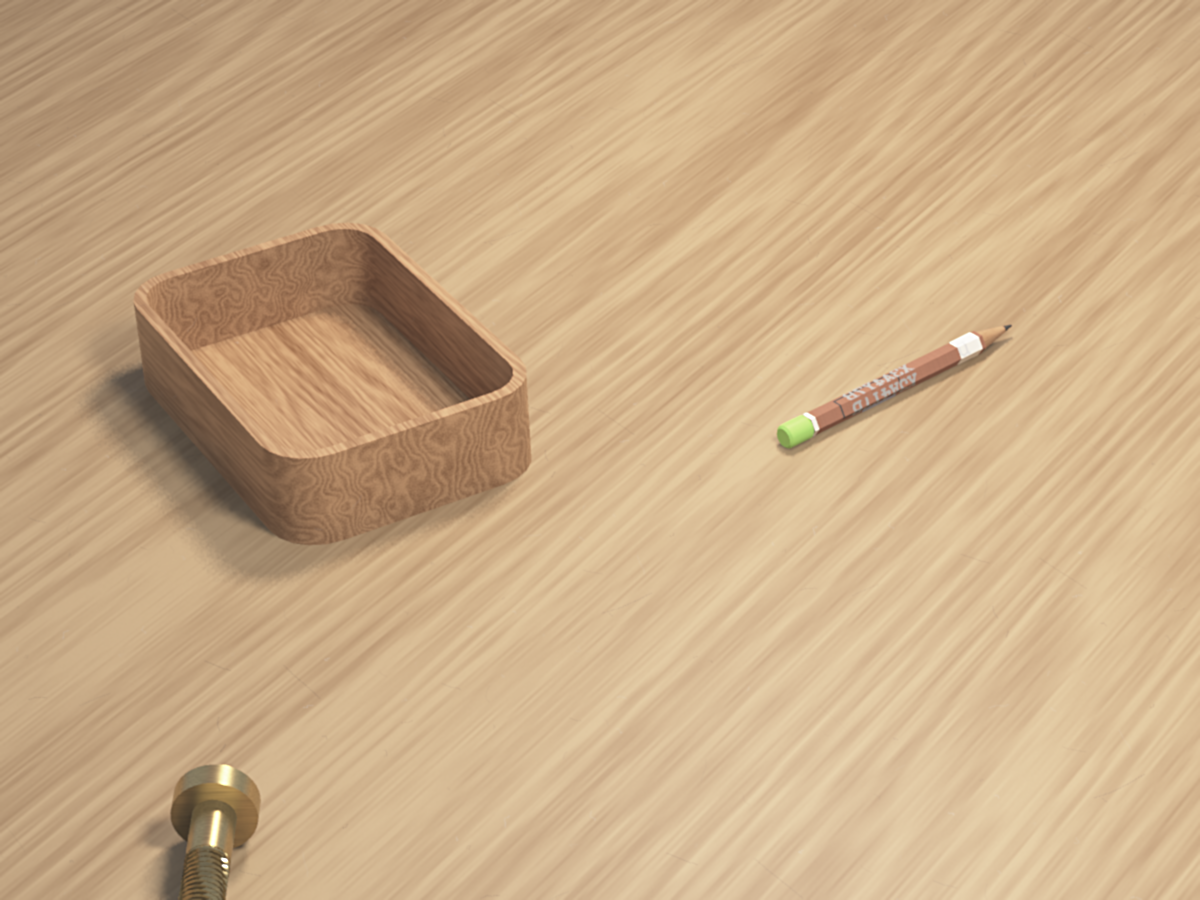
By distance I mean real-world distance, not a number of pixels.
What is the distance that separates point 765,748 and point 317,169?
492 mm

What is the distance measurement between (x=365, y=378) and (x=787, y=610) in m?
0.243

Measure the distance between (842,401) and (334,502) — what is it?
0.219 metres

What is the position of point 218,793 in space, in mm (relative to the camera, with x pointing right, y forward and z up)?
(-131, 1078, -118)

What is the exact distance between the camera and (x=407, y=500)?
125.4 cm

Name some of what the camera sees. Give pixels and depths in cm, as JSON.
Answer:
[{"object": "pencil", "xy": [886, 386], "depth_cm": 131.2}]

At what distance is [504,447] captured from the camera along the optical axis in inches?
49.88

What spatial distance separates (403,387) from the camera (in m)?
1.335

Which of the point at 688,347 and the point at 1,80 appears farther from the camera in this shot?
the point at 1,80

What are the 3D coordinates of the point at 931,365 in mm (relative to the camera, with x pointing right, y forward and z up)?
(140, 1325, 36)

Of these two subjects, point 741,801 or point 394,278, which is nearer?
point 741,801

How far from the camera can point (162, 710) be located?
45.64 inches

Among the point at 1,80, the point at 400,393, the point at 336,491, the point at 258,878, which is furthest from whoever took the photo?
the point at 1,80

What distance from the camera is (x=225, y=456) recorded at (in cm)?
127.6

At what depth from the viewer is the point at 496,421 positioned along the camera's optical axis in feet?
4.127

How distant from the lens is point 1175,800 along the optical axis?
109.5cm

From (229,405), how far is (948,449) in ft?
0.961

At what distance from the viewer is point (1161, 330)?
1.356 m
